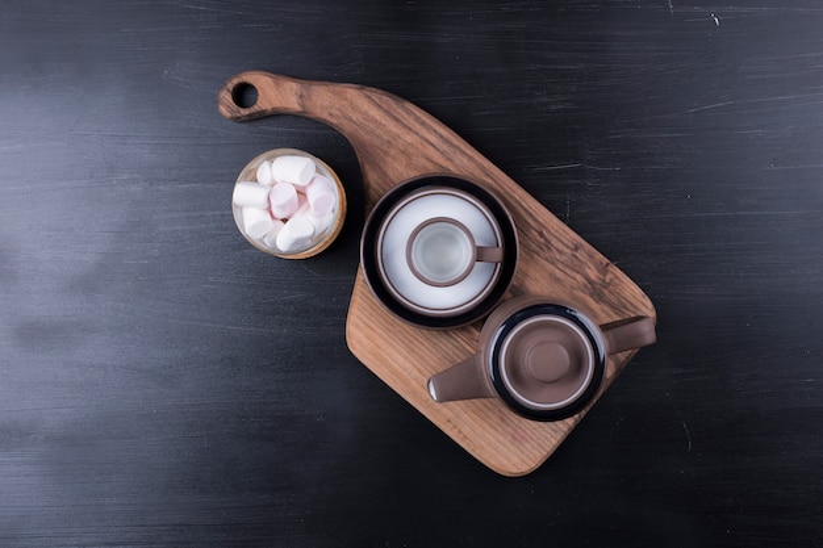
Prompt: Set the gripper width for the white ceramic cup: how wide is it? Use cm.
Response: 8.7

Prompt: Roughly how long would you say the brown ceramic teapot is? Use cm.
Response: 18.9

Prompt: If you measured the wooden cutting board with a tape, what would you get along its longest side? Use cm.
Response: 43.8

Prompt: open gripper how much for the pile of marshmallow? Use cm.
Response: 8.9

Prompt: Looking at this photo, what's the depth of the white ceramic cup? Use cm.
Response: 82.9

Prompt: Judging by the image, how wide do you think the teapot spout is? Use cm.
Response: 3.0

